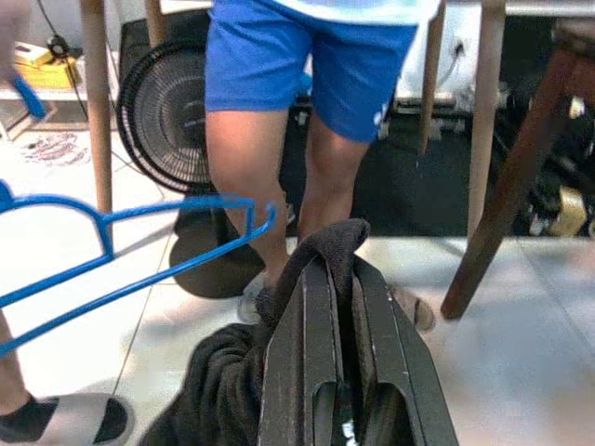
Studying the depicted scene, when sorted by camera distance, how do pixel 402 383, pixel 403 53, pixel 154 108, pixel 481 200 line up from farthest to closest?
1. pixel 481 200
2. pixel 154 108
3. pixel 403 53
4. pixel 402 383

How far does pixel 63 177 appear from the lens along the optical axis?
136.8 cm

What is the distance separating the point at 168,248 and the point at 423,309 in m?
0.725

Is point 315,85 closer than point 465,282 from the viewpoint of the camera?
Yes

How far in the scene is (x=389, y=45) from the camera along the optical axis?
559 millimetres

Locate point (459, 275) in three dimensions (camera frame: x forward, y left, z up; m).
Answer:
(0.860, -0.368, -0.131)

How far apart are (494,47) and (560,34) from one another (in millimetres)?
241

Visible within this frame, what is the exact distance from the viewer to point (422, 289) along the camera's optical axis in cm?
101.7

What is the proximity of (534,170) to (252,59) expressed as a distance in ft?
1.641

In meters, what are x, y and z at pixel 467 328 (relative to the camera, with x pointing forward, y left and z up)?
(0.933, -0.418, -0.273)

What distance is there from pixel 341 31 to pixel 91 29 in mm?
554

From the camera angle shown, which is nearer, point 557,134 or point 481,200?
point 557,134

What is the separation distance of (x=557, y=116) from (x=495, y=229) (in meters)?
0.242

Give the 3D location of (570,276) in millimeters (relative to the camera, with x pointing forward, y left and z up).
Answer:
(1067, -770, -165)

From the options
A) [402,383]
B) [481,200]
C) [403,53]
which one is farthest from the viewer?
[481,200]

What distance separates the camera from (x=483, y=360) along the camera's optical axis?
34.28 inches

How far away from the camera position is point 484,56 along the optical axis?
796 millimetres

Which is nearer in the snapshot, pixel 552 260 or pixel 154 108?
pixel 154 108

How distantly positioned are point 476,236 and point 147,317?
786 mm

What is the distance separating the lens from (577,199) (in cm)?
118.1

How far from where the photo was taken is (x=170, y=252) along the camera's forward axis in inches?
42.77

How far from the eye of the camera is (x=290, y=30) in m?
0.530

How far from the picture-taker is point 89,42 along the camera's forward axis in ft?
2.588
